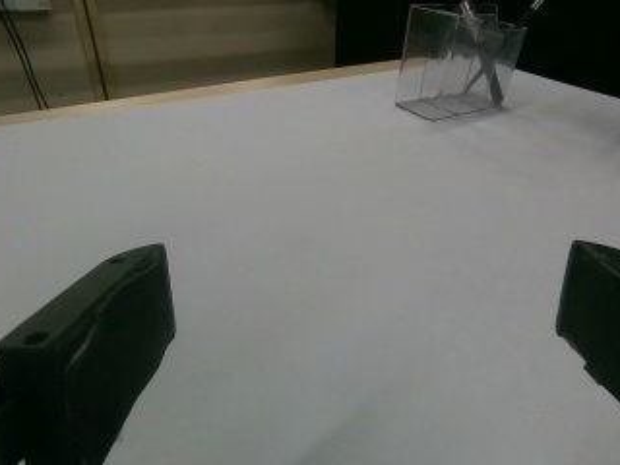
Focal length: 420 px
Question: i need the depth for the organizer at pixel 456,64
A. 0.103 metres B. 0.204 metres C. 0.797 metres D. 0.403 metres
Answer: D

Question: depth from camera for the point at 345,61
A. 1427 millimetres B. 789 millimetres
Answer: A

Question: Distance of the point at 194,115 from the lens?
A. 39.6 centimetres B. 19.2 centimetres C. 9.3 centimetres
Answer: A

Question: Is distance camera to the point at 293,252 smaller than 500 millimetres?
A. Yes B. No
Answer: A

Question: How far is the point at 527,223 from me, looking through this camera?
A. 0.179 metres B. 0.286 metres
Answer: B

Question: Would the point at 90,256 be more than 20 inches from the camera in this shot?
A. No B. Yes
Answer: A

